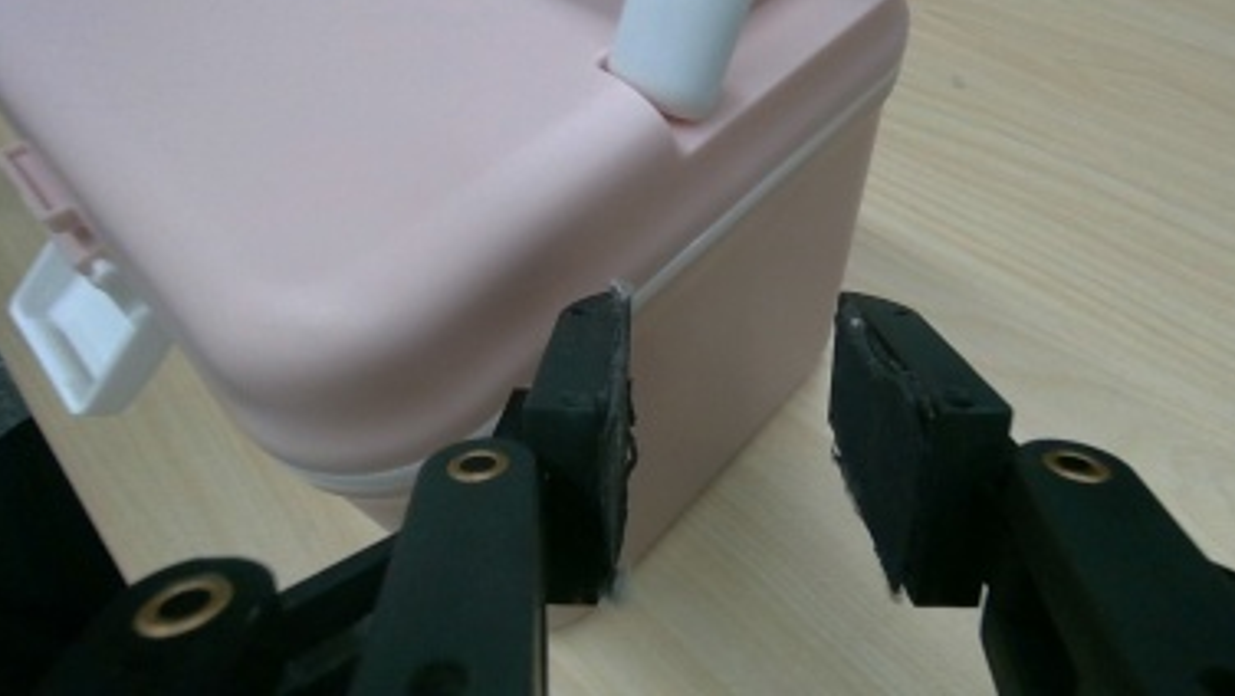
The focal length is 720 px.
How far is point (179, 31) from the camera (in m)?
0.147
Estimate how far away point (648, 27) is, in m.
0.120
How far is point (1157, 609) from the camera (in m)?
0.052
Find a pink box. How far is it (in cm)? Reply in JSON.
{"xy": [353, 162], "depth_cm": 11.9}
